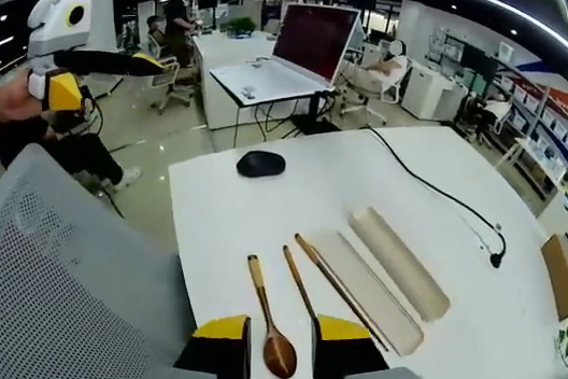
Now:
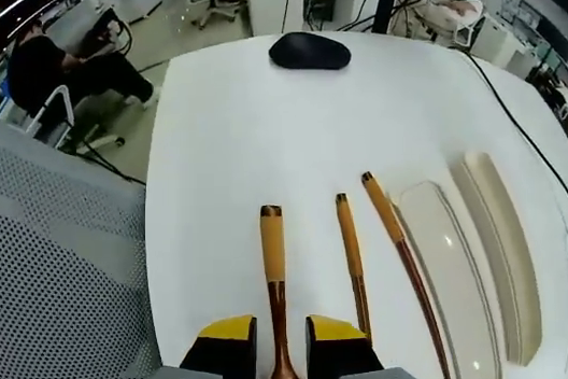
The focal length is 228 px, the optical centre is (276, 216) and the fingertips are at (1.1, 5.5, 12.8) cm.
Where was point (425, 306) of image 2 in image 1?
[343, 296]
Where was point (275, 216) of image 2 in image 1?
[255, 260]
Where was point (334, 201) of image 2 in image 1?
[282, 249]
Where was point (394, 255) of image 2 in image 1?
[317, 270]
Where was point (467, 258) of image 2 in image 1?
[365, 268]
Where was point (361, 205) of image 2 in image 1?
[295, 249]
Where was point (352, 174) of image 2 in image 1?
[289, 235]
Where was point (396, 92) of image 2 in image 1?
[315, 181]
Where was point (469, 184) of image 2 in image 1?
[361, 229]
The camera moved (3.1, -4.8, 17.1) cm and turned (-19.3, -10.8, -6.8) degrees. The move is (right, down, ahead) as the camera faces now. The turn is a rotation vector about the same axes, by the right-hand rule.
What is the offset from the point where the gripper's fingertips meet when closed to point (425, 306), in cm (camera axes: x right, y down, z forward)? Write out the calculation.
In image 1: (343, 296)
Lens distortion: too large to triangulate
Depth by eye ≈ 13.5 cm
Right of the camera ≈ 11.2 cm
Down from the camera ≈ 6.8 cm
From the fingertips = (right, down, depth) − fingertips = (11.2, 6.8, 13.5) − (1.1, 5.5, 12.8) = (10.1, 1.3, 0.7) cm
Between the fingers? no
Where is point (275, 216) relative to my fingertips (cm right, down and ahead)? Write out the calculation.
In image 1: (255, 260)
Lens distortion: too large to triangulate
Depth by eye ≈ 16.4 cm
Right of the camera = (x − centre x) × depth / focal length = (275 − 276) × 16.4 / 228 = -0.1 cm
Down from the camera = (y − centre y) × depth / focal length = (216 − 216) × 16.4 / 228 = 0.0 cm
From the fingertips = (right, down, depth) − fingertips = (-0.1, 0.0, 16.4) − (1.1, 5.5, 12.8) = (-1.2, -5.5, 3.6) cm
Between the fingers? no
